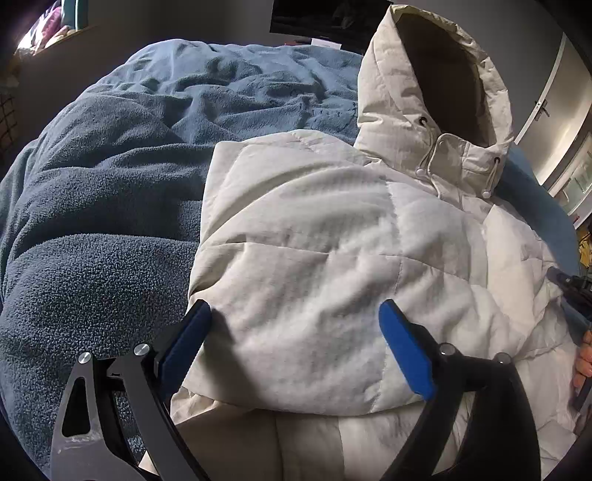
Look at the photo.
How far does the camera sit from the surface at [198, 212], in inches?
Around 7.1 in
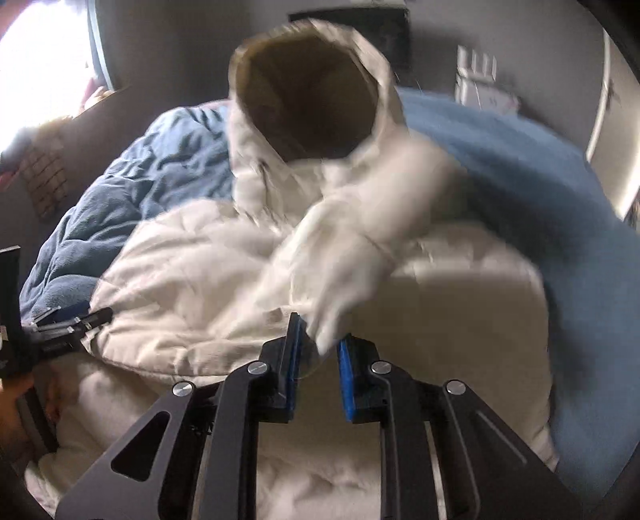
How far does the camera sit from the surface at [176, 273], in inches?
Around 8.4 in
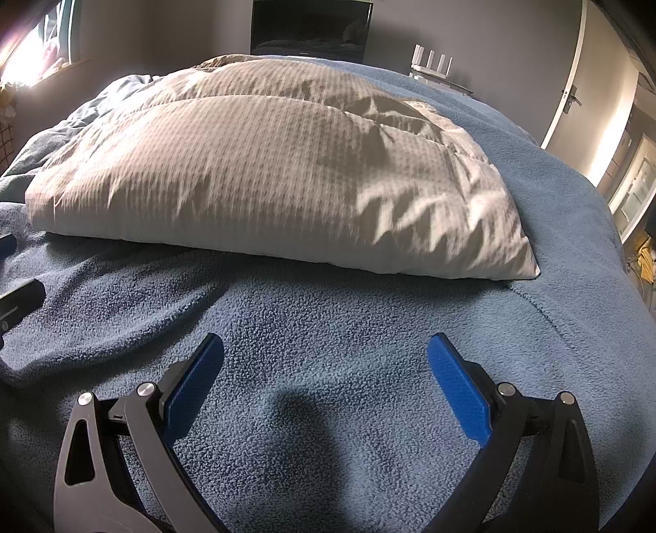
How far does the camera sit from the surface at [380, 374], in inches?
Around 4.8 in
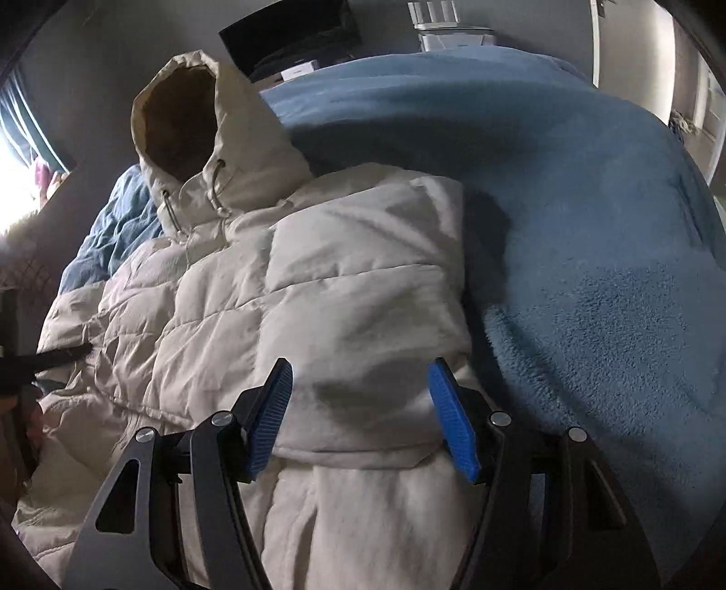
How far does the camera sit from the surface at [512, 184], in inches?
Around 9.1 in
